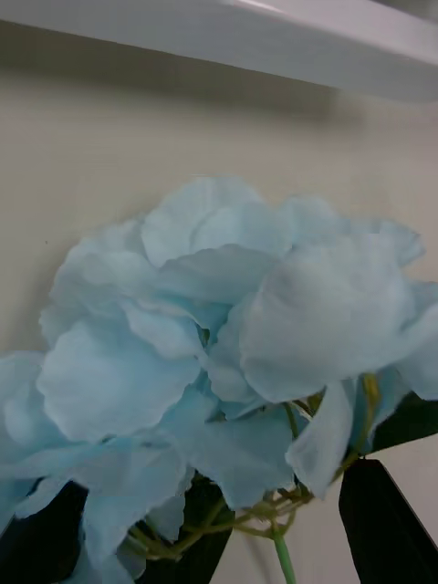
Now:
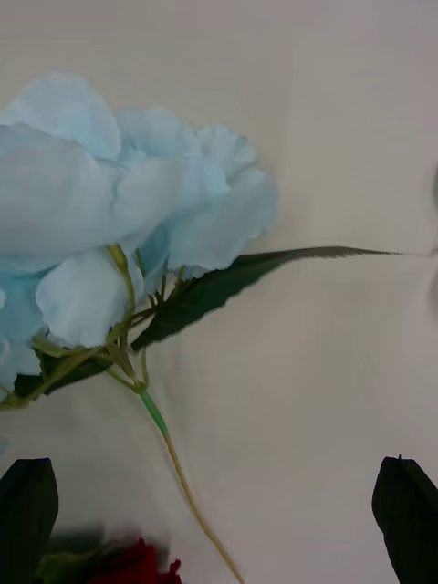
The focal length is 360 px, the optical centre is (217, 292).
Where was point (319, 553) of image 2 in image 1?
out of view
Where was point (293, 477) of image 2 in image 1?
out of view
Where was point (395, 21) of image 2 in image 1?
[372, 179]
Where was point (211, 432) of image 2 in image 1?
out of view
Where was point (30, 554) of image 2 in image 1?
on the gripper
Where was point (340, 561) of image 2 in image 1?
out of view
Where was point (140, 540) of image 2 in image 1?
out of view
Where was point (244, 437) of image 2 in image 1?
out of view
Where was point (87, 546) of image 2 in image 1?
out of view
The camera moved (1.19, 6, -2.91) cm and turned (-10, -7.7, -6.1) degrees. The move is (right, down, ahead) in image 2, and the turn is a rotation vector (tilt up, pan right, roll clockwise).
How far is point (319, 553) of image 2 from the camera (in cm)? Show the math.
Same point in image 1: out of view, so can't triangulate
Depth by eye ≈ 25.4 cm
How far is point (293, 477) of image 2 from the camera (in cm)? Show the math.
Same point in image 1: out of view, so can't triangulate
Depth by eye ≈ 22.9 cm
